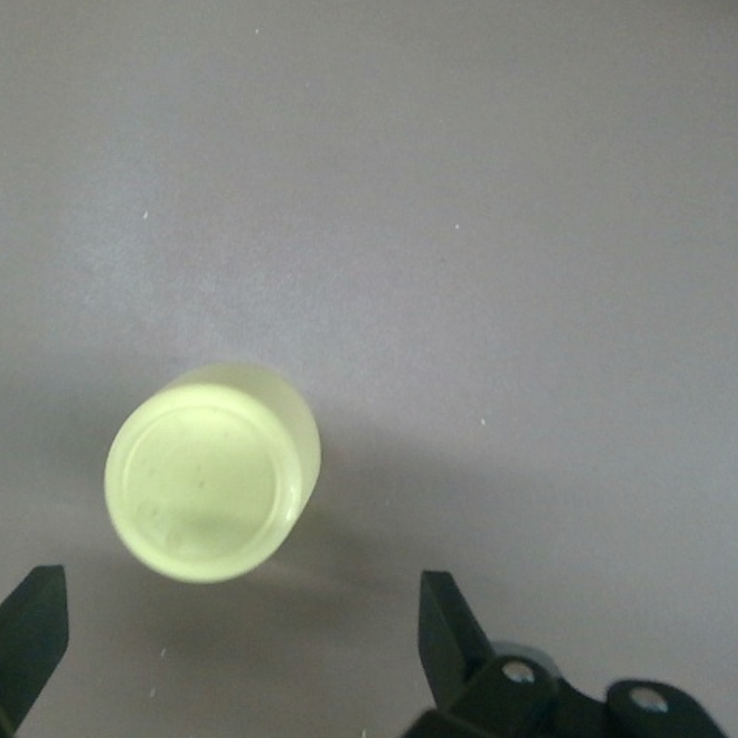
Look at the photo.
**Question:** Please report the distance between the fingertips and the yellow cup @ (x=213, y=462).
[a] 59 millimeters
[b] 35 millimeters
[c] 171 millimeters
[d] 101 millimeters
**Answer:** b

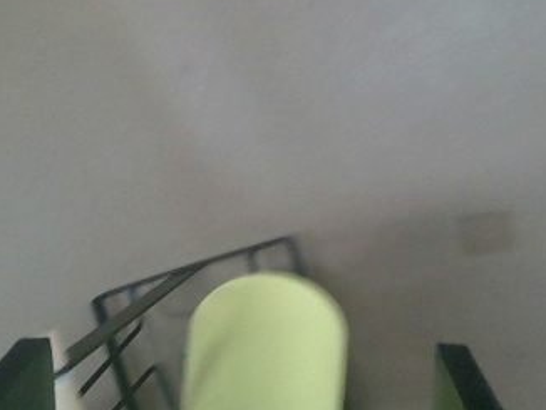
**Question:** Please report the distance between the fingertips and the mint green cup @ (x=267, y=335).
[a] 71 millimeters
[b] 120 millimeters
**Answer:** a

